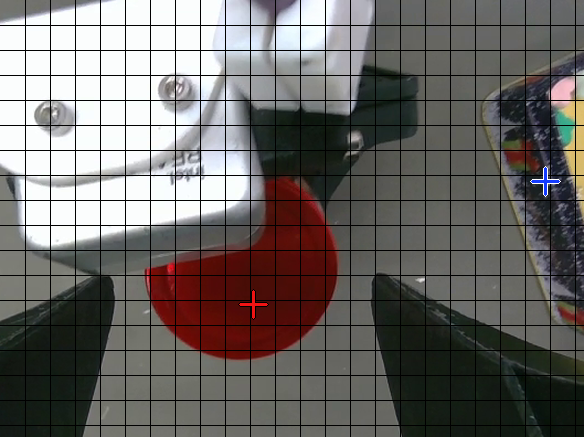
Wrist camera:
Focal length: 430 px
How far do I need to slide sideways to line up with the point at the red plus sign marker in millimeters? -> Right 4 mm
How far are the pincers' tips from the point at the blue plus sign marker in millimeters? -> 190 mm
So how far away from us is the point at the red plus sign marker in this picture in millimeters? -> 145 mm
